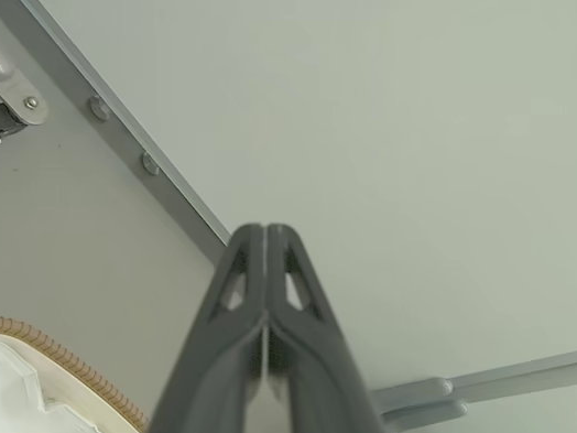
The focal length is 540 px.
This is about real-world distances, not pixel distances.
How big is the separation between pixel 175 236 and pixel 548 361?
1.999ft

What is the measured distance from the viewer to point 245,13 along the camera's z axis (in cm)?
58.6

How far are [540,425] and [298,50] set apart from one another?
778mm

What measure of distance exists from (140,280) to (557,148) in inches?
21.16

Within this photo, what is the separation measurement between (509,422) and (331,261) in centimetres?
46.9

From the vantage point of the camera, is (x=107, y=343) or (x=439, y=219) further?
(x=439, y=219)

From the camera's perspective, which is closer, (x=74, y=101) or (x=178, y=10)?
(x=178, y=10)

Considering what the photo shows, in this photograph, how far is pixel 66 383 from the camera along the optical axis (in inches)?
16.58

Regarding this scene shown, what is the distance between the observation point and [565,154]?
637 mm

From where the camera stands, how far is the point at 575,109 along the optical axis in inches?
23.66

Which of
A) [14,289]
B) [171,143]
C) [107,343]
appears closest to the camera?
[14,289]

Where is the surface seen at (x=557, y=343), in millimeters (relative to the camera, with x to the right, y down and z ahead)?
(403, 189, 830)

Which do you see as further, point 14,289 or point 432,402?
point 432,402

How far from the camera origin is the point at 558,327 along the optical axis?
2.654 ft

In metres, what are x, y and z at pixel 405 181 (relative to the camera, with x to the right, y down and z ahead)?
(0.148, -0.046, 0.691)

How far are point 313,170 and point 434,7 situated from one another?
24.1cm

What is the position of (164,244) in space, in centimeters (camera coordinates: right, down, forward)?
(-18.1, 3.9, 77.9)

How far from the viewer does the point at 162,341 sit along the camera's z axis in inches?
27.84

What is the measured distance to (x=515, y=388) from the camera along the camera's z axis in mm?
906

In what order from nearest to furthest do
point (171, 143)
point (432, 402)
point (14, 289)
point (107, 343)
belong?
1. point (14, 289)
2. point (107, 343)
3. point (171, 143)
4. point (432, 402)

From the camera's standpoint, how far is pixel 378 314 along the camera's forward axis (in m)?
0.85

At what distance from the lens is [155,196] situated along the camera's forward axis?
79.8cm

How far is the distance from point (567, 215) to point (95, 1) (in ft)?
2.05
